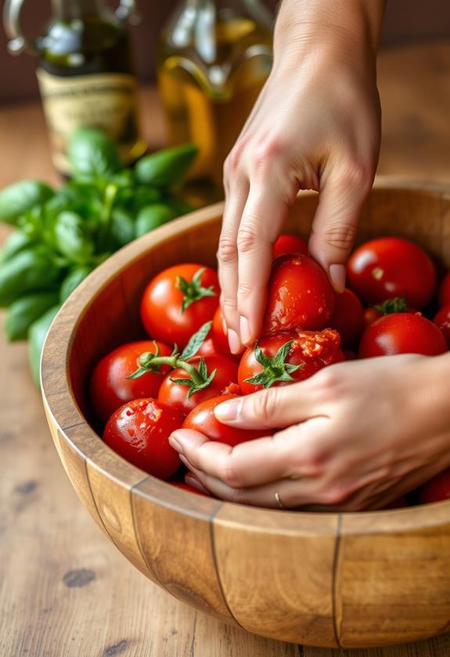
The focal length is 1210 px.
Query: Find the true width of the bottle label. In inches, please.
Result: around 3.1in
Query: How distant is the green leaf at 39,342 from the bottle label at 89,110, in inches?
Result: around 11.6in
